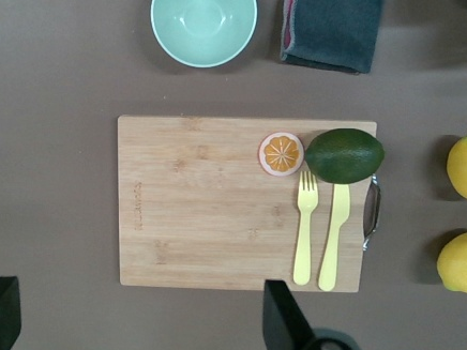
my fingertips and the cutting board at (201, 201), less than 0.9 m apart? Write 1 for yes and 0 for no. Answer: 1
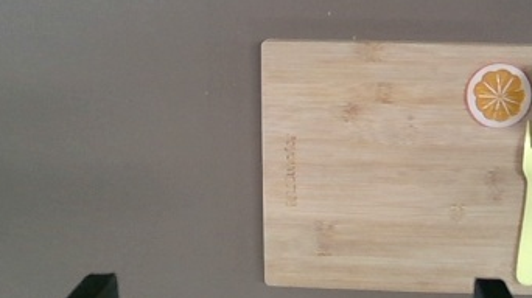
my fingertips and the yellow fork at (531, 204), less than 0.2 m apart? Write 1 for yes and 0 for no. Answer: 0
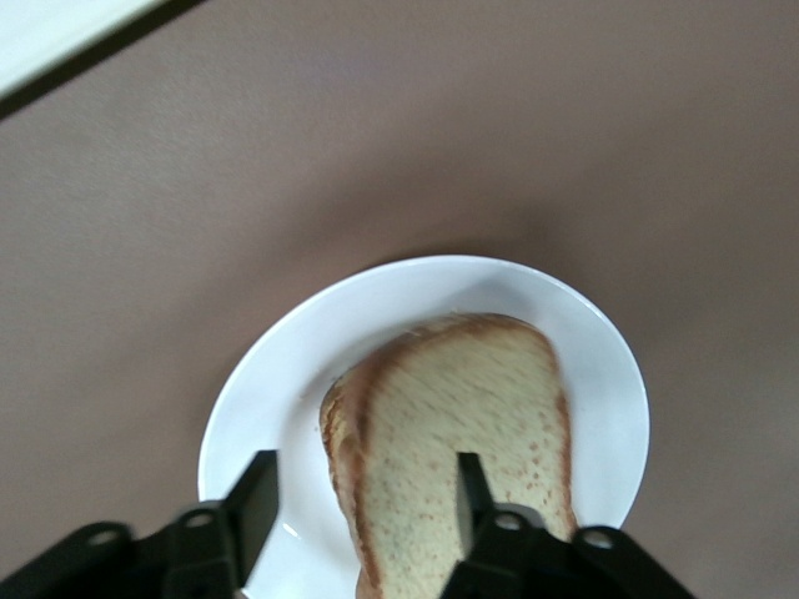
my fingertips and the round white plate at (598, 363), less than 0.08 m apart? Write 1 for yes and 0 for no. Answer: 0
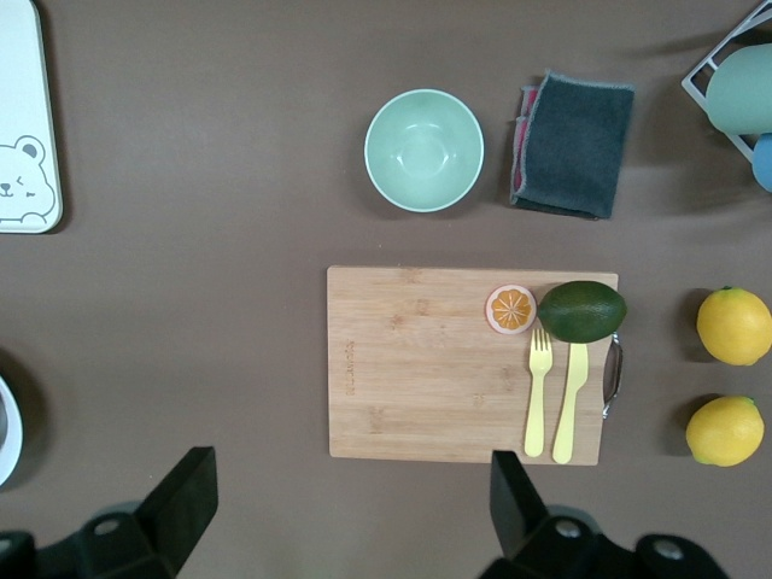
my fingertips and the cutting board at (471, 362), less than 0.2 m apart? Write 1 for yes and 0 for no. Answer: 0
